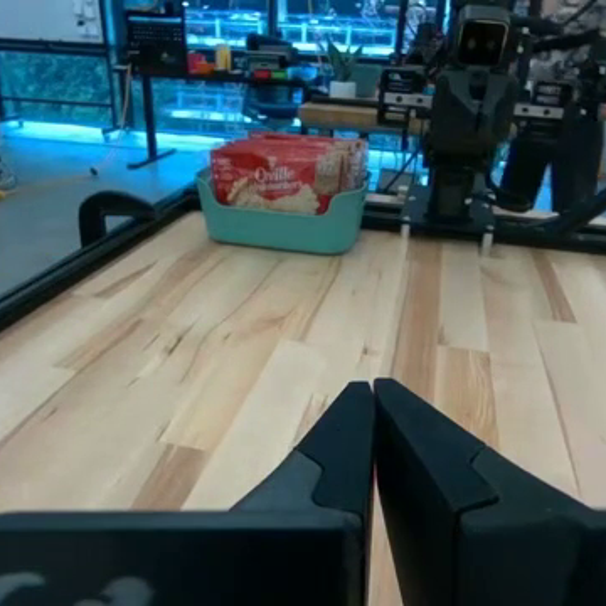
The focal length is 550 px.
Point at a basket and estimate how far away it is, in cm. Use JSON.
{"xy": [324, 234], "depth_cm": 63.5}
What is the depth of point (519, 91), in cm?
52.3
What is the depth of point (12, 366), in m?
0.413
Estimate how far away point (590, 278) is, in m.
0.629
